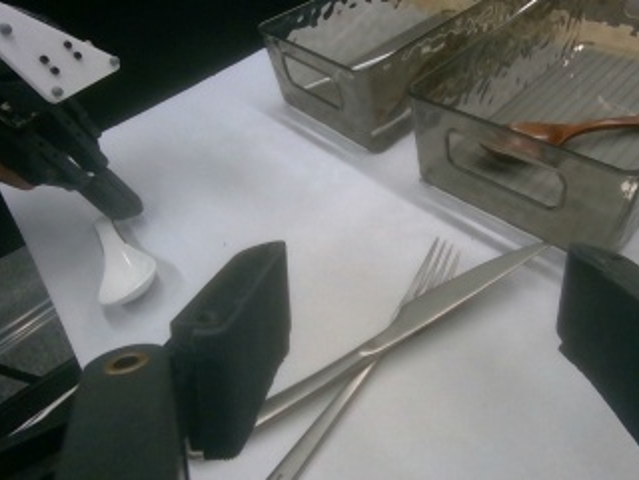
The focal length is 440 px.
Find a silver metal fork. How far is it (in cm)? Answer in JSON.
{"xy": [436, 271], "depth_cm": 28.0}
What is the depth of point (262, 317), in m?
0.084
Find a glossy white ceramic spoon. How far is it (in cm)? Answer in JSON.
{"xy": [128, 265], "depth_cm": 31.9}
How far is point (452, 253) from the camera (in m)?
0.288
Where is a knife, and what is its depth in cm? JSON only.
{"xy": [448, 295], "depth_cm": 24.8}
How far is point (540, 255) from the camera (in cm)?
27.6
